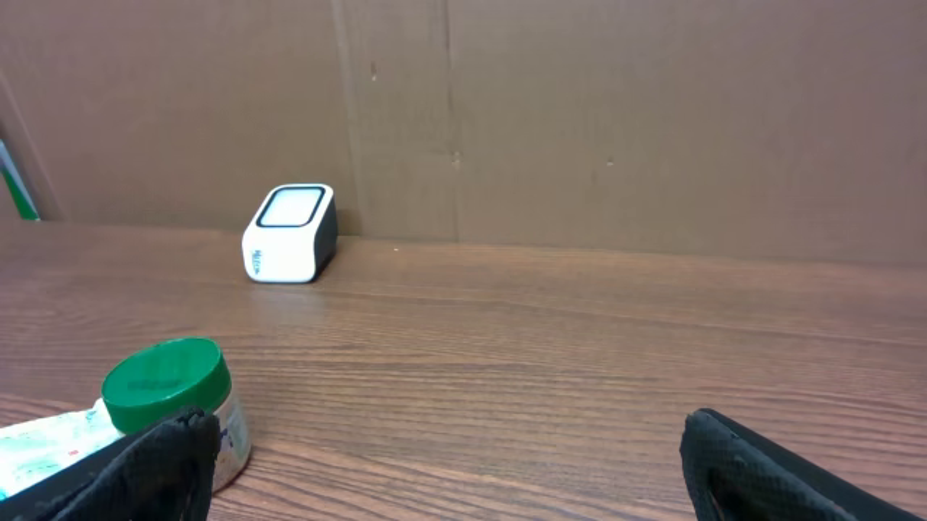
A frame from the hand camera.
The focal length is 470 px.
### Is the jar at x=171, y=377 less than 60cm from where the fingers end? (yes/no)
yes

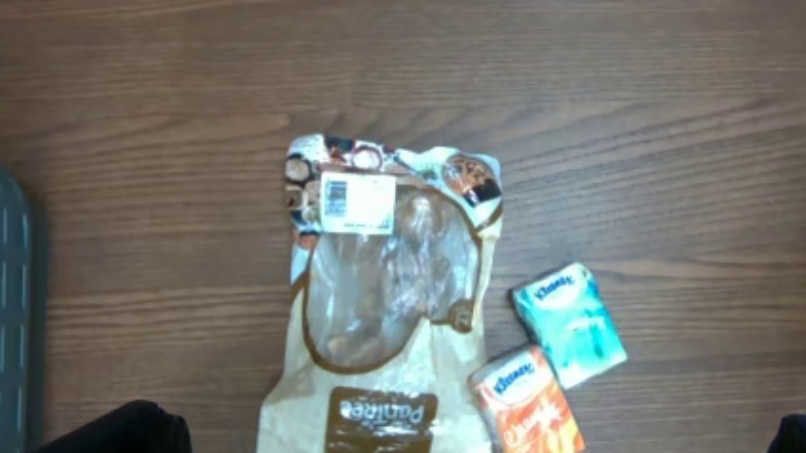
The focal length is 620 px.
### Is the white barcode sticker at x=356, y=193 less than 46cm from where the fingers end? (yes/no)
yes

